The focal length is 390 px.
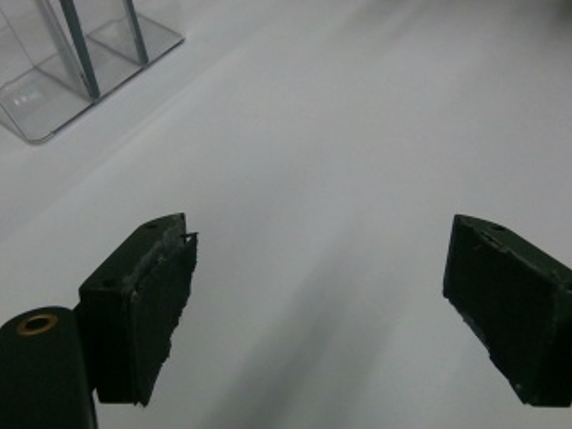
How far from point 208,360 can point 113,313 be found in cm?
10.7

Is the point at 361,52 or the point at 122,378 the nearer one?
the point at 122,378

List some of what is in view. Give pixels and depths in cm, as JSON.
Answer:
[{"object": "holder", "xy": [40, 74], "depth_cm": 20.2}]

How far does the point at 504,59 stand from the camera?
28.3cm

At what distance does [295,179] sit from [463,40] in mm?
188

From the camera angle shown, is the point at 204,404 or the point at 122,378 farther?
the point at 204,404

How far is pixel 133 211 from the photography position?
7.91 inches

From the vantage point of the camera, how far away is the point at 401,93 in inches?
10.17

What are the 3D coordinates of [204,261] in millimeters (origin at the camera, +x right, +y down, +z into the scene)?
(-39, 23, 188)

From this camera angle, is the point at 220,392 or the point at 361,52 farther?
the point at 361,52

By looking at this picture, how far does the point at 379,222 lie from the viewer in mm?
205

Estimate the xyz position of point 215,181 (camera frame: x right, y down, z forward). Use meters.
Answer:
(-0.039, -0.018, 0.213)

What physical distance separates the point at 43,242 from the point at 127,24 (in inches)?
5.25

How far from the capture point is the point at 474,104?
0.842ft

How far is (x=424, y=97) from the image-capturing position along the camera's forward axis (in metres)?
0.26

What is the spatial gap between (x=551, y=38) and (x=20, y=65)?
361 millimetres

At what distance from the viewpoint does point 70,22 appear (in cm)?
19.6

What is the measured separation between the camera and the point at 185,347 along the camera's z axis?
0.17 meters
